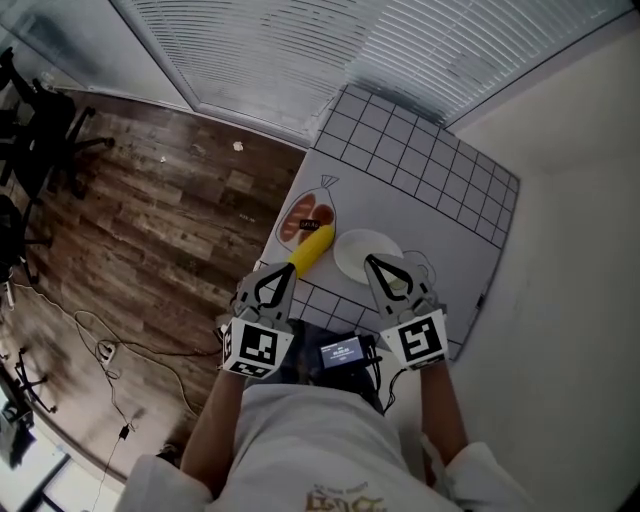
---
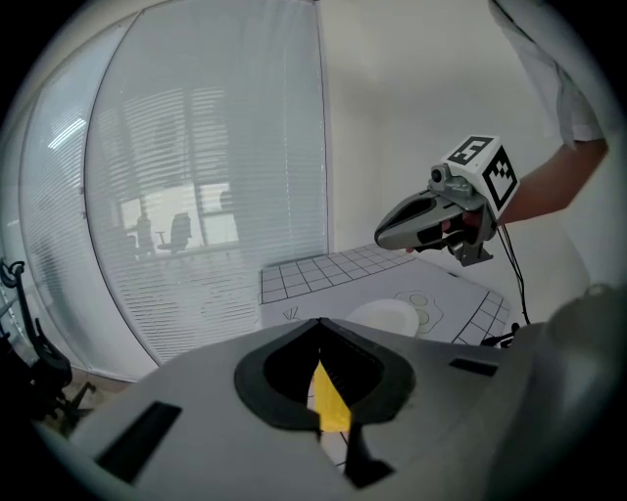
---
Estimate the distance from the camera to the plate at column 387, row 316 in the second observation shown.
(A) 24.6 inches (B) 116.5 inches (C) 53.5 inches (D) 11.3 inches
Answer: D
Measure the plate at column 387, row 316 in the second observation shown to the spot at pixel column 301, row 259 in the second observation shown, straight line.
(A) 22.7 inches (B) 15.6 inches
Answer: B
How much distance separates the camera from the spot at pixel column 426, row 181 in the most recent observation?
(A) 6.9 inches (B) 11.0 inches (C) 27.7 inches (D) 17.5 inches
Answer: D
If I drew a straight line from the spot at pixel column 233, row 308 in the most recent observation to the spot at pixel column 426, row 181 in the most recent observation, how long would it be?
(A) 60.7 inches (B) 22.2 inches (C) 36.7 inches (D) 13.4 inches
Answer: C
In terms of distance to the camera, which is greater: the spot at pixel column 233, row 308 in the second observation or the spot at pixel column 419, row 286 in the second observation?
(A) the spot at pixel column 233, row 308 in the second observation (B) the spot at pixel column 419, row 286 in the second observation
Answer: A
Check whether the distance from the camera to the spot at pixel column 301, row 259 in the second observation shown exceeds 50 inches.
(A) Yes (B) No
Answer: B
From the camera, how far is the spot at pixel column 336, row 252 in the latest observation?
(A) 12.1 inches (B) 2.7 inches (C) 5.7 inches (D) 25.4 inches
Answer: D
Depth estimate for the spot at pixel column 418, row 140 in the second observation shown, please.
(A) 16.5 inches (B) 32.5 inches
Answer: A
